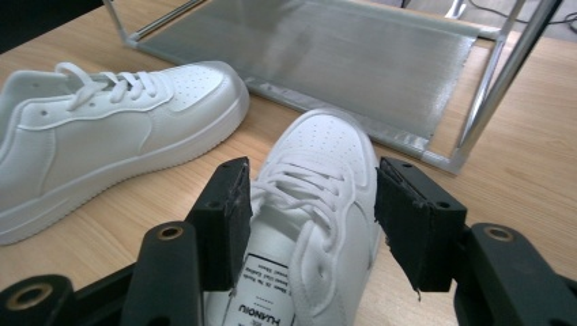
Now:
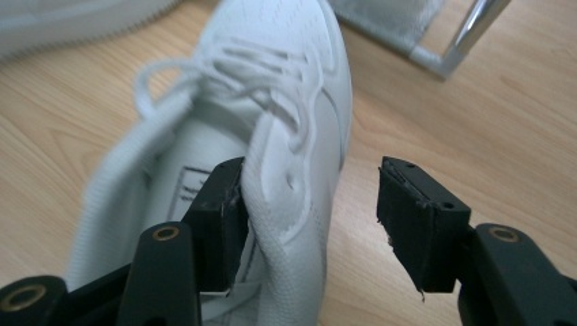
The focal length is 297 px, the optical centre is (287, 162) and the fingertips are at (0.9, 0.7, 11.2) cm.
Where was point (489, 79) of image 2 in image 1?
[495, 172]
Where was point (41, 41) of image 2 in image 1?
[137, 171]
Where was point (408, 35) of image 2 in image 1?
[418, 143]
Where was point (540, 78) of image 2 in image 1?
[543, 167]
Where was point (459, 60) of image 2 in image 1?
[465, 158]
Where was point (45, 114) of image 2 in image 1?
[135, 226]
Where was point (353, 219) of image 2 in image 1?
[393, 306]
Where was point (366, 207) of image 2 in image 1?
[403, 295]
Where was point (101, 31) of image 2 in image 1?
[178, 160]
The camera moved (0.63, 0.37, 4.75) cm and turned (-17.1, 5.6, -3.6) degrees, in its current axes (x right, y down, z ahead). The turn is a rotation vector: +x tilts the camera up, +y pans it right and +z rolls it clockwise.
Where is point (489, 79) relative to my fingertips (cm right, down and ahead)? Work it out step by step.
Same point in image 1: (495, 172)
Lens distortion: small
With the camera's turn undone = (495, 172) rotated by (17.1, -5.6, 3.6) degrees = (461, 96)
Disparity in x = 461 − 489 = -28 px
Pixels from centre = 461 − 287 = 174 px
Depth = (focal length × move right − pixels from centre × move ahead) / disparity = (297 × 0.63 − 174 × 4.75) / (-28) = (187.11 − 826.5) / (-28) = -639.39 / (-28) = 22.8 cm
Right of the camera ≈ 15.6 cm
Down from the camera ≈ -6.5 cm
Offset = (right, down, depth) − fingertips = (15.6, -6.5, 22.8) − (0.9, 0.7, 11.2) = (14.7, -7.2, 11.6) cm
Between the fingers? no
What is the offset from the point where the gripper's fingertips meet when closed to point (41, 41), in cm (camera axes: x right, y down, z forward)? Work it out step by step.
Same point in image 1: (137, 171)
Lens distortion: small
With the camera's turn undone = (137, 171) rotated by (17.1, -5.6, 3.6) degrees = (93, 67)
Disparity in x = 93 − 41 = 52 px
Pixels from centre = 93 − 287 = -194 px
Depth = (focal length × move right − pixels from centre × move ahead) / disparity = (297 × 0.63 − (-194) × 4.75) / 52 = (187.11 − (-921.5)) / 52 = 1108.61 / 52 = 21.3 cm
Right of the camera ≈ -17.9 cm
Down from the camera ≈ -8.8 cm
Offset = (right, down, depth) − fingertips = (-17.9, -8.8, 21.3) − (0.9, 0.7, 11.2) = (-18.8, -9.5, 10.1) cm
Between the fingers? no
